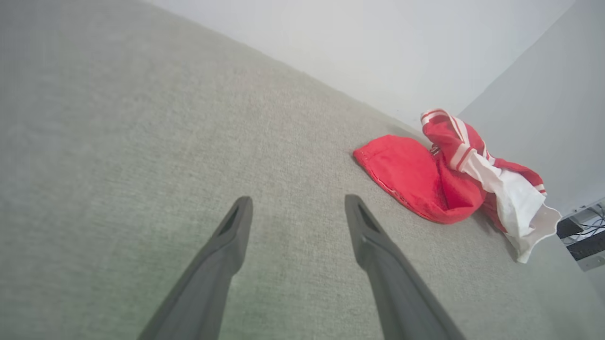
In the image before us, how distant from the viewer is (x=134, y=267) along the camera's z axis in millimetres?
123

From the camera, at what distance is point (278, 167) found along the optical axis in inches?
8.13

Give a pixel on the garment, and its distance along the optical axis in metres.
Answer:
[416,174], 0.274 metres

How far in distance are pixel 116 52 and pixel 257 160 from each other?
0.580 feet

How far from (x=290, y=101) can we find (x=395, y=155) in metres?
0.143

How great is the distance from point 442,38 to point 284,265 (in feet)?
2.027

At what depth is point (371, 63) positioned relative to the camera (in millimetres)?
571

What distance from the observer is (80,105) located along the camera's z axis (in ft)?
0.543

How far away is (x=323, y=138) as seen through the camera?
0.265m

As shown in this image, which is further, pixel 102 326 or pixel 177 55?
pixel 177 55

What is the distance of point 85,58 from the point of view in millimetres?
197

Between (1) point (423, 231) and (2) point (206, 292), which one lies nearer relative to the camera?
(2) point (206, 292)

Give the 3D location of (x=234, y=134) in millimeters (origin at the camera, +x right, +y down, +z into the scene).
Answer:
(-60, -25, 209)

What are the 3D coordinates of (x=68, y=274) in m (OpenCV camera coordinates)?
(-0.117, 0.056, 0.110)

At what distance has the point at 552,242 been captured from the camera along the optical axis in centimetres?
43.2

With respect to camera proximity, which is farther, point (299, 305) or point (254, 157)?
point (254, 157)

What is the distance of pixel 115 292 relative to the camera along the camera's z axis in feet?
0.376

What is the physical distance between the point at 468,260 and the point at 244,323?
0.795 feet
